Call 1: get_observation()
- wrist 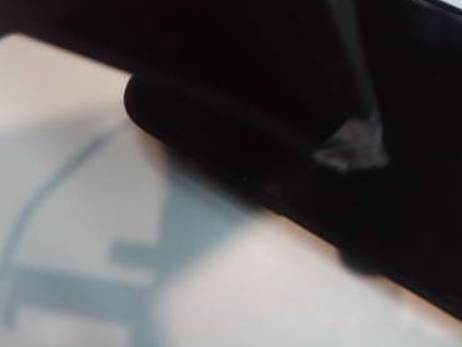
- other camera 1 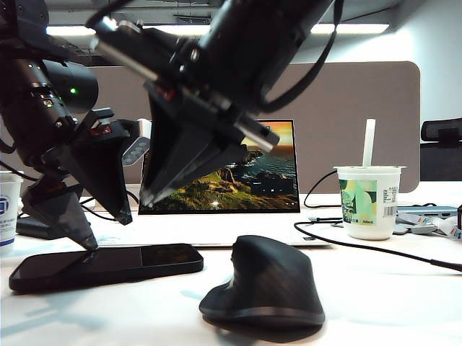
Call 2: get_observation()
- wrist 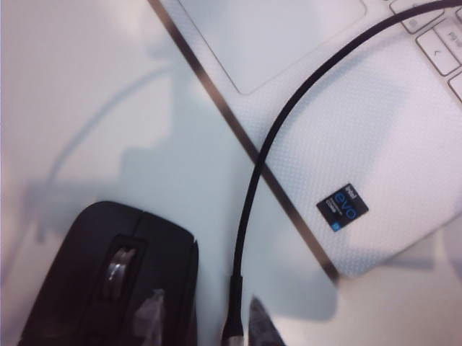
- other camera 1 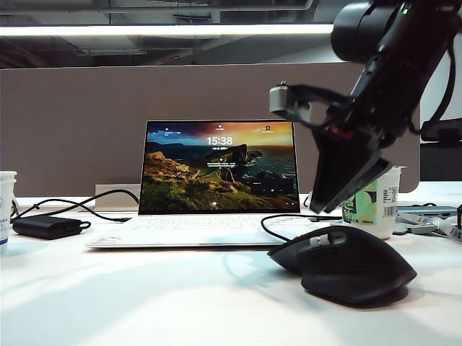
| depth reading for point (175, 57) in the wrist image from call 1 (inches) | 4.1 |
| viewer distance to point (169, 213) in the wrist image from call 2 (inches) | 6.0 |
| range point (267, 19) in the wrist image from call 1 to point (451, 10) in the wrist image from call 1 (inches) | 4.1 |
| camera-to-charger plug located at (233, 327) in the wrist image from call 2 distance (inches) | 5.4 |
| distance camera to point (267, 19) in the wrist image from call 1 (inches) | 3.9 |
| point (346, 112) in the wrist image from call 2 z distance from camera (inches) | 5.7 |
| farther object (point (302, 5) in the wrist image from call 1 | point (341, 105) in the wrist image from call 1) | point (341, 105) in the wrist image from call 1 |
